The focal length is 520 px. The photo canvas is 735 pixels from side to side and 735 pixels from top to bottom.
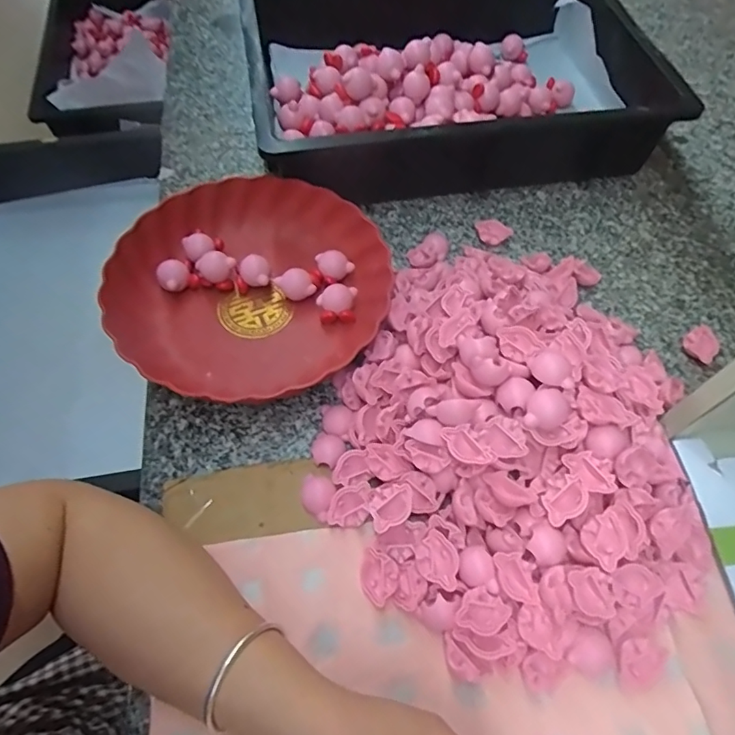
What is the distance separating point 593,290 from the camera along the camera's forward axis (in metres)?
0.510

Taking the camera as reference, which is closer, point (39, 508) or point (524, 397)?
point (39, 508)

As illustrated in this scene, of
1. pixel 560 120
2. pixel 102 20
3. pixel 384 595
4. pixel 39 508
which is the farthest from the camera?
pixel 102 20

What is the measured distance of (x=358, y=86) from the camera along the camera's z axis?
0.517 m

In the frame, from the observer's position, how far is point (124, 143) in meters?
0.806

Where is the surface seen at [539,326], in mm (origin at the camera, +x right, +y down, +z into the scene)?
(139, -33, 418)

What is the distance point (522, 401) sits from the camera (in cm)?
37.0

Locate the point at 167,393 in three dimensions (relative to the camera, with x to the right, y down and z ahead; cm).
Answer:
(-16.6, 2.2, 43.0)

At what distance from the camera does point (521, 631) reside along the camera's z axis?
12.93 inches

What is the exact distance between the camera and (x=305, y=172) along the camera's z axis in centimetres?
50.4

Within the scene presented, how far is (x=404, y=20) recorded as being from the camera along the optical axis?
0.664 m

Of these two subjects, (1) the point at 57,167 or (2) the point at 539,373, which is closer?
(2) the point at 539,373

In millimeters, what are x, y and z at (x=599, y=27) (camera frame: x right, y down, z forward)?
(269, -394, 601)

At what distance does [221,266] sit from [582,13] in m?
0.553

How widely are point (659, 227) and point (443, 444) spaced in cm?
38.2

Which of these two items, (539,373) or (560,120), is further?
(560,120)

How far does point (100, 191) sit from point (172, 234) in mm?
474

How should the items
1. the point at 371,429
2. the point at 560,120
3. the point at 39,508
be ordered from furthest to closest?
the point at 560,120 > the point at 371,429 > the point at 39,508

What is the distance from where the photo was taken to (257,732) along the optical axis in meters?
0.273

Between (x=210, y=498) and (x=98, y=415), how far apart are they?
1.963 feet

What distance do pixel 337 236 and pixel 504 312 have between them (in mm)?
193

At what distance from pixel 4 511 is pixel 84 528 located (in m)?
0.043

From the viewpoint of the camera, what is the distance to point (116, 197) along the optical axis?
860mm
